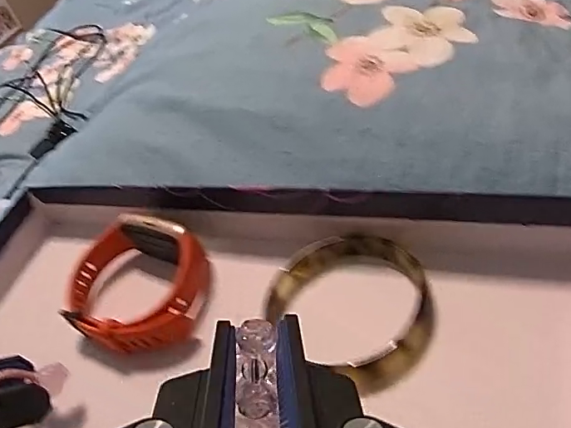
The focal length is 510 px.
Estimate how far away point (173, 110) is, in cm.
46.4
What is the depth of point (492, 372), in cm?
14.5
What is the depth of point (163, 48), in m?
0.565
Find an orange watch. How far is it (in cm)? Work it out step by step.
Location: (164, 240)
Edge pixels: (115, 351), (160, 219)
Span in the image = sqrt((160 - 115)^2 + (351 - 219)^2) = 139 px
True span ≈ 6.0 cm
Distance from the camera = focal length * true span / span in the image = 510 * 6.0 / 139 = 22.0 cm
